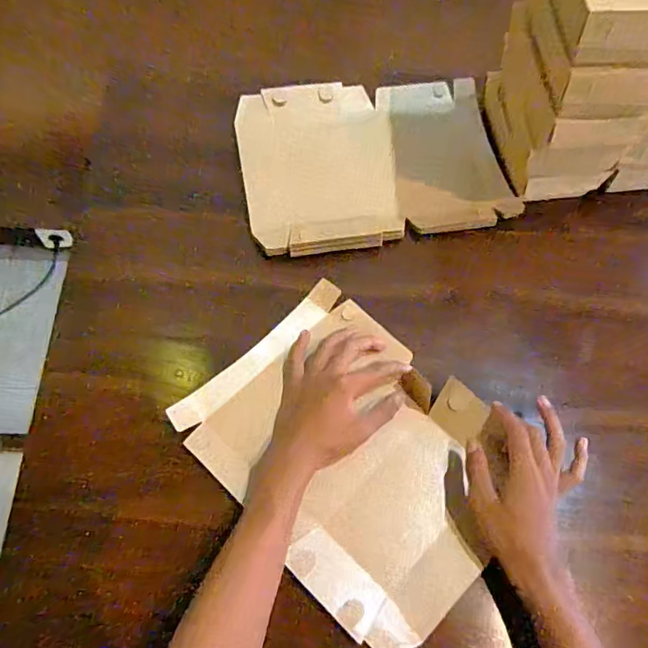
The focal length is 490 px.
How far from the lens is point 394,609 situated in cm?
41.5

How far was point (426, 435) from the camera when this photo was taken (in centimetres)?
50.2

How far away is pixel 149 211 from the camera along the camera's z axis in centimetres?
58.6

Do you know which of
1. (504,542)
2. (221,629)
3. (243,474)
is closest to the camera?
(221,629)

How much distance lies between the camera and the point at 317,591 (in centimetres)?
42.1

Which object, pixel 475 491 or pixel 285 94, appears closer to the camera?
pixel 475 491

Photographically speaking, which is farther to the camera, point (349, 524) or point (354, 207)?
point (354, 207)

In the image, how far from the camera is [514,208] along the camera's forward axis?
627 mm

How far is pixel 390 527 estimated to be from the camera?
0.46 metres

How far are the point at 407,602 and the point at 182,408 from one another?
29.0 cm

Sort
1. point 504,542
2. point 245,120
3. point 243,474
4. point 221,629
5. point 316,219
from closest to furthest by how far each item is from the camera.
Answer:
point 221,629, point 504,542, point 243,474, point 316,219, point 245,120

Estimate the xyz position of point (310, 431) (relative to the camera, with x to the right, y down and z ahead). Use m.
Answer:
(-0.012, 0.104, 0.461)

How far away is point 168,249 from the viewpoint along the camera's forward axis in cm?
58.4

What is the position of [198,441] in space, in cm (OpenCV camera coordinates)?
(-12.7, 12.2, 49.7)

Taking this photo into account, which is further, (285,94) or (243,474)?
(285,94)

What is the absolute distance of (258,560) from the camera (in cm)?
38.5

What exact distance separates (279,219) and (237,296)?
102mm

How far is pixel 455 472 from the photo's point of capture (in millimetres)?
480

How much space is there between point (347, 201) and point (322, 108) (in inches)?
6.00

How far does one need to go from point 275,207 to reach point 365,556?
1.328 ft

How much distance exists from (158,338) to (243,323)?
9.4 centimetres

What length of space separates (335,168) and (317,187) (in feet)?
0.12

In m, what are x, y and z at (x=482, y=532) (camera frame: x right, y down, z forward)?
(0.153, 0.201, 0.443)
